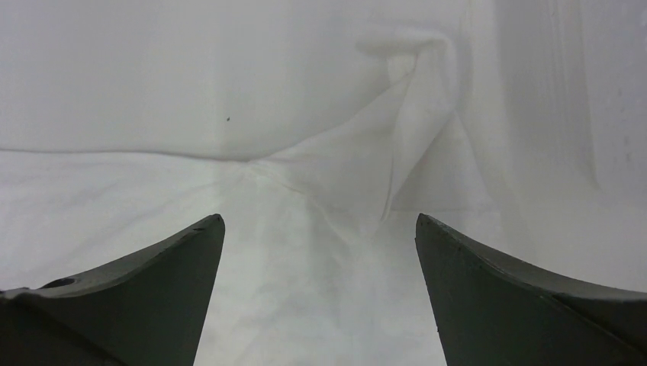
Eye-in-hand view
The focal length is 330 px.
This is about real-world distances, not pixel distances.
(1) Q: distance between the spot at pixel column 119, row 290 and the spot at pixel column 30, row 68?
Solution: 29.9 cm
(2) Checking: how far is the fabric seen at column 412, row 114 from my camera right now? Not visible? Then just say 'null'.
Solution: 21.5 cm
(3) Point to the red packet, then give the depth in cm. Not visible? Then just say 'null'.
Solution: null
